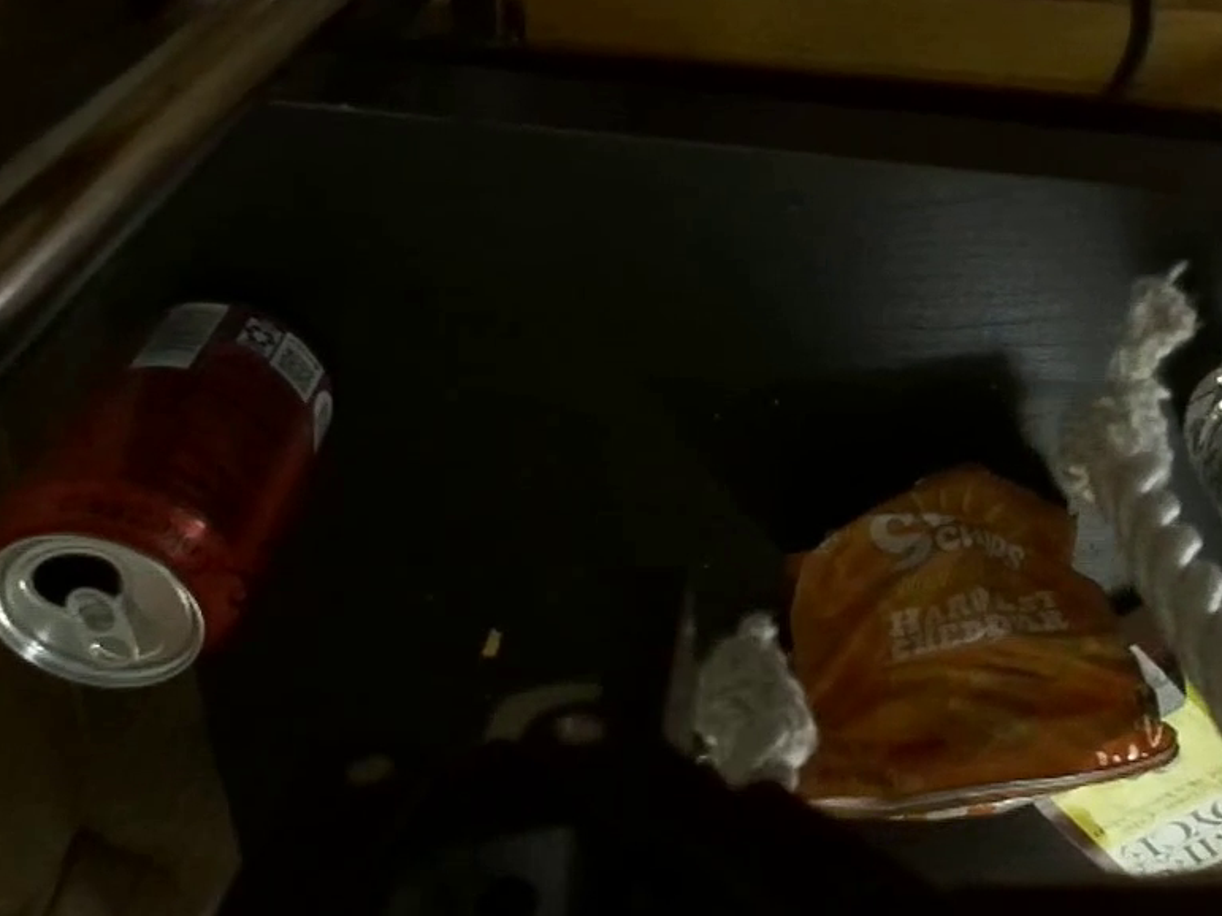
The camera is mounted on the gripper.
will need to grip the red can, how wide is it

About 6.4 centimeters.

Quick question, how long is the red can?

I'd say 12.4 centimeters.

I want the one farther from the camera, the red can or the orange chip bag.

The orange chip bag, by depth.

